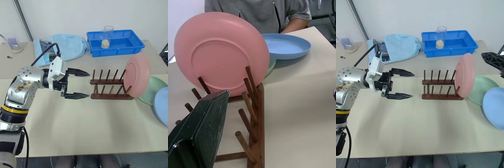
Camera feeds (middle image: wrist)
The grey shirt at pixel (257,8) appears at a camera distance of 784 mm.
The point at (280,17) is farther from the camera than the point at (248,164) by 578 mm.
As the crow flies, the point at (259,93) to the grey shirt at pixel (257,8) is 582 mm.
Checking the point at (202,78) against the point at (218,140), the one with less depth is the point at (218,140).
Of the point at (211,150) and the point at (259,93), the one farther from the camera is the point at (259,93).
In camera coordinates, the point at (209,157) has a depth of 72 mm.
